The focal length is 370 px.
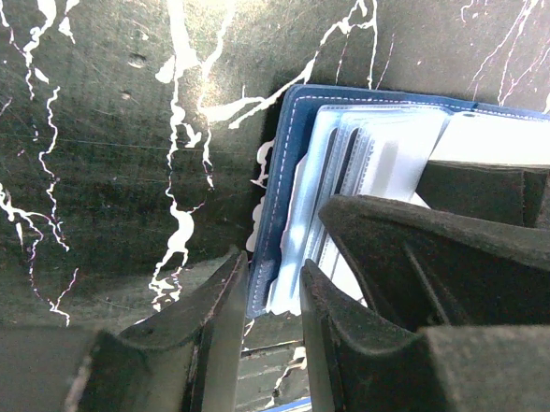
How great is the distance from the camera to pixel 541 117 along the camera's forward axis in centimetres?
20.6

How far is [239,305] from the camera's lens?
12.0 centimetres

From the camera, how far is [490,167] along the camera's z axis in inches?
5.94

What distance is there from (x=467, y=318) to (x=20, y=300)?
14.3 centimetres

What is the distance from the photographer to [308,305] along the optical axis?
0.336ft

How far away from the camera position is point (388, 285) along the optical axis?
0.386ft

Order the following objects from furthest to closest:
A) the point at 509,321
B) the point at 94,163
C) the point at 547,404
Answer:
the point at 94,163 > the point at 509,321 > the point at 547,404

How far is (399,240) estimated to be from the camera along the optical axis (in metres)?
0.111

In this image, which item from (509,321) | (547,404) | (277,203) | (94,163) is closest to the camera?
(547,404)

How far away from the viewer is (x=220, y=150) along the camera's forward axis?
0.129 m

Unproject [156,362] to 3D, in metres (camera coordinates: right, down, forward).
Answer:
(-0.015, 0.019, 0.045)

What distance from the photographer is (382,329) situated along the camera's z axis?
0.074 metres

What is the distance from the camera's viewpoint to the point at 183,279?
15.3 cm

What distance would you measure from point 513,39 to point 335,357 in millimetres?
177

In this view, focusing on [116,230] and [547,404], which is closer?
[547,404]

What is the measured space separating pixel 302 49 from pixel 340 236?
65mm

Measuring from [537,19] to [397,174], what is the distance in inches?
3.93

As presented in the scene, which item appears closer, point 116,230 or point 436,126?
point 116,230

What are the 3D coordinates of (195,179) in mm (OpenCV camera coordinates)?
(-28, -9, 131)

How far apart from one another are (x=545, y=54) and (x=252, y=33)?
15.9cm

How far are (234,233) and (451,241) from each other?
3.29 inches

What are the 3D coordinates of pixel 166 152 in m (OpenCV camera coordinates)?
(-0.036, -0.017, 0.121)
